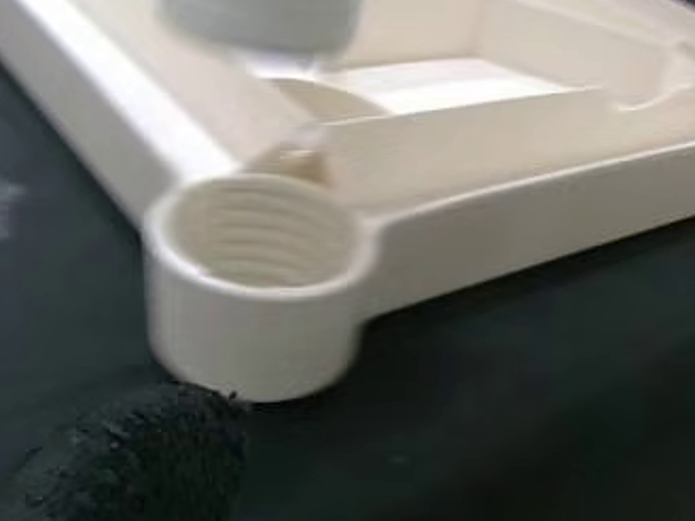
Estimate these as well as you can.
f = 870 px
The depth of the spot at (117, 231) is 29.8 cm.
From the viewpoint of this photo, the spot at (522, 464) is 23.2 cm away.
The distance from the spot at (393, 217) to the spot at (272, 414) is 6.4 cm.
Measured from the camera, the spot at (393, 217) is 24.4 cm away.
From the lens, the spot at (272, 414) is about 23.2 cm away.
